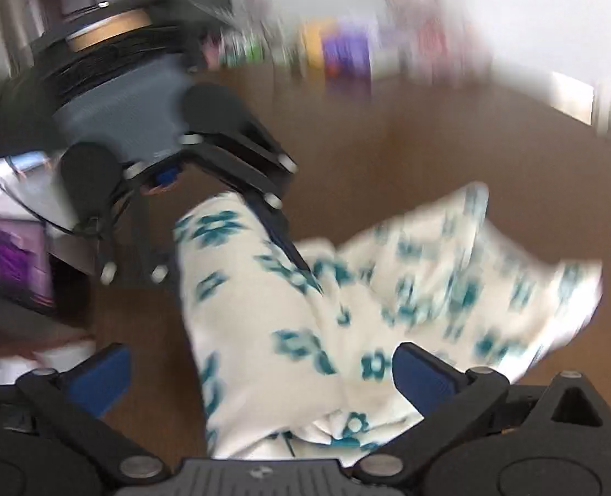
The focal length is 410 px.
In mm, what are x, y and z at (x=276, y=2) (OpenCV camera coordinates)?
(-125, -1325, 1940)

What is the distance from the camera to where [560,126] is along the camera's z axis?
49.2 centimetres

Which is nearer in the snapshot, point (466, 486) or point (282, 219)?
point (466, 486)

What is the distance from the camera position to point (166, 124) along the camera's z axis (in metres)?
0.220

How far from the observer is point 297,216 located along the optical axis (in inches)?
13.84

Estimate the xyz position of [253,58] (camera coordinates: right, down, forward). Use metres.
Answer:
(-0.116, -0.454, 0.907)

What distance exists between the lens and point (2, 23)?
87.60 inches

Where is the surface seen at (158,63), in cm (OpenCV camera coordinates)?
(-8.4, -11.0, 21.4)

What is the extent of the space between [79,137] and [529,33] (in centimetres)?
85.0

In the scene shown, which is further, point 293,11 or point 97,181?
point 293,11

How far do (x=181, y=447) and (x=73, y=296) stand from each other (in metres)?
0.684

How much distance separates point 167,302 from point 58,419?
22.4 centimetres

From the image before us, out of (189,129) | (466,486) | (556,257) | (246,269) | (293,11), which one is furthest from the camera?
(293,11)

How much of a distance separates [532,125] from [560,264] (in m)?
0.307

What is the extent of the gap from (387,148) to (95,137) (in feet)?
1.057

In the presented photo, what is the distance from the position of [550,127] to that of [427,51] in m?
0.329

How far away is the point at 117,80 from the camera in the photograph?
0.204m

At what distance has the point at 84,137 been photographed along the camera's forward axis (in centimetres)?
20.2

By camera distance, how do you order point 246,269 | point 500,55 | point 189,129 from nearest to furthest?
1. point 246,269
2. point 189,129
3. point 500,55

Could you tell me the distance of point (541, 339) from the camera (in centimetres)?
21.3

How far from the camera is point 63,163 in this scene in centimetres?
19.3

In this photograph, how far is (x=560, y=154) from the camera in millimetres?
421

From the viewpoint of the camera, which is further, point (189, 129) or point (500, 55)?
point (500, 55)
